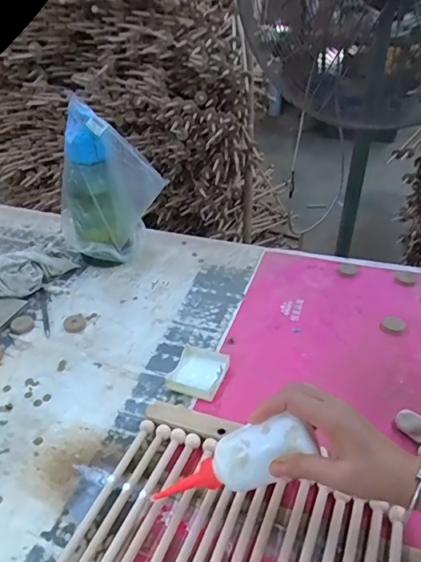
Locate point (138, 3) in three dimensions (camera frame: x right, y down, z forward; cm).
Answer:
(-21.7, -83.1, 134.0)

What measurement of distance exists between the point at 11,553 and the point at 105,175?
0.568 meters

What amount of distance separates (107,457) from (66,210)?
0.453 meters

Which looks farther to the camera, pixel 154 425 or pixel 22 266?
pixel 22 266

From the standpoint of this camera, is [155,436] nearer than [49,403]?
Yes

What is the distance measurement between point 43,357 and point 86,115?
39.1 cm

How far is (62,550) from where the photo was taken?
0.453 meters

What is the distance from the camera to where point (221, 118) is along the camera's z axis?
3.928 feet

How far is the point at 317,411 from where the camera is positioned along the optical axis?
41.2cm

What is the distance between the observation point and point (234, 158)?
1265mm

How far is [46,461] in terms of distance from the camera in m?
0.534

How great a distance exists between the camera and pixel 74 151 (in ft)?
2.472

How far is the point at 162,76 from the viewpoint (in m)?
1.237

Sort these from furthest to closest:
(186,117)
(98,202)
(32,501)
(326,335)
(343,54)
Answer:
(186,117)
(343,54)
(98,202)
(326,335)
(32,501)

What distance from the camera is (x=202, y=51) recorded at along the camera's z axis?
1206mm

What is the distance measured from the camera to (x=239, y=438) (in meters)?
0.431

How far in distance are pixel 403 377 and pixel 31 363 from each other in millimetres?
539

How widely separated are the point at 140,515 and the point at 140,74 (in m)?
1.123

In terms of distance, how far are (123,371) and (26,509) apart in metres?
0.215

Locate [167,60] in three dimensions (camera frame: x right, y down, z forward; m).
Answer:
(-0.121, -0.623, 1.265)

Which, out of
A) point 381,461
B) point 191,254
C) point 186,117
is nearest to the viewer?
point 381,461

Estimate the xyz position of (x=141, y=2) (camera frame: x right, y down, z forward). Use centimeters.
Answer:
(-20.7, -83.2, 133.8)

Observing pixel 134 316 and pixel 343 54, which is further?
pixel 343 54
